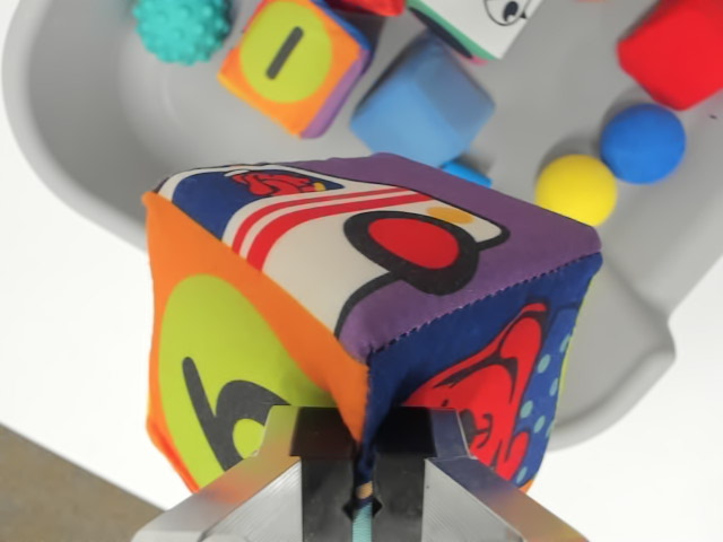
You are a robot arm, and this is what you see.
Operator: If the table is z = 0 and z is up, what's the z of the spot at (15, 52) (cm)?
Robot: 10.4 centimetres.
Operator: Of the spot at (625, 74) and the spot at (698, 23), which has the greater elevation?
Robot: The spot at (698, 23).
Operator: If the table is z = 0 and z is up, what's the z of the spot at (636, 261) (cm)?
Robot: 4.5 centimetres.
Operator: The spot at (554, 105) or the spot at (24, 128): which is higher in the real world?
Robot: The spot at (24, 128).
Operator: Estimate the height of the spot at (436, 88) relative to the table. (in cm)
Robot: 4.3 centimetres.
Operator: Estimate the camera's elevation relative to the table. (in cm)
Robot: 49.6 centimetres.
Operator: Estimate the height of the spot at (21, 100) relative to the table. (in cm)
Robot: 10.5 centimetres.
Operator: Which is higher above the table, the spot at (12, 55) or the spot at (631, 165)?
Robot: The spot at (12, 55).
